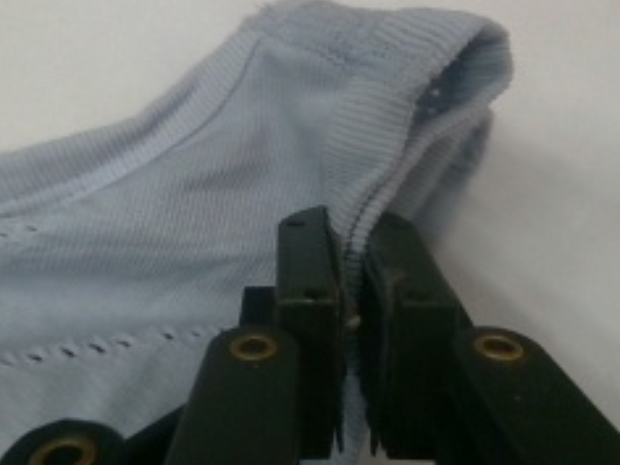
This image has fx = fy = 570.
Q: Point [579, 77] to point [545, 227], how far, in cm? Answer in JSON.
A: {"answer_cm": 4.7}
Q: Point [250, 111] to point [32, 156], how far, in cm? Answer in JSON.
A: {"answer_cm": 5.4}
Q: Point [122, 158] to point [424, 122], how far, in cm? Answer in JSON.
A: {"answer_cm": 7.3}
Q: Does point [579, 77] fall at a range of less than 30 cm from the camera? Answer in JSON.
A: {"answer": true}
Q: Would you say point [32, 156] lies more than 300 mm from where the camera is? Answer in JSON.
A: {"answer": false}
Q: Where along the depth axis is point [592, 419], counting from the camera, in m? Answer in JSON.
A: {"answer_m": 0.059}
